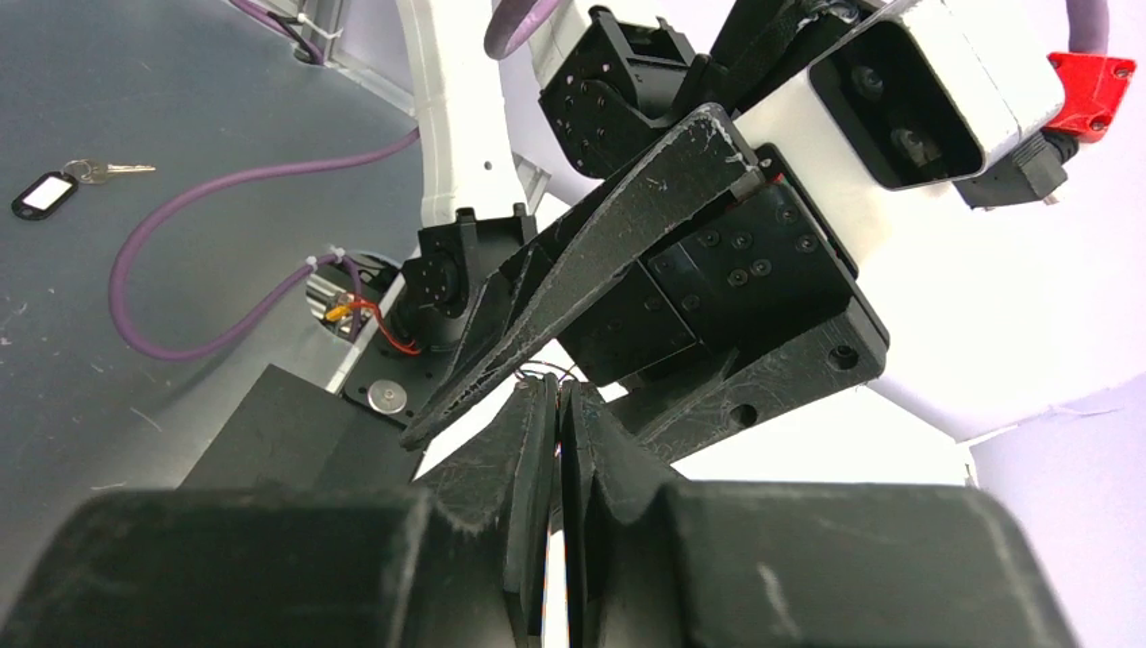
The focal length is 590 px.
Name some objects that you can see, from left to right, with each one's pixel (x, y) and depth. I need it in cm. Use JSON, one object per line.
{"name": "black key tag", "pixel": [37, 203], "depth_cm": 41.1}
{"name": "silver key", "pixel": [89, 172], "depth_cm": 44.3}

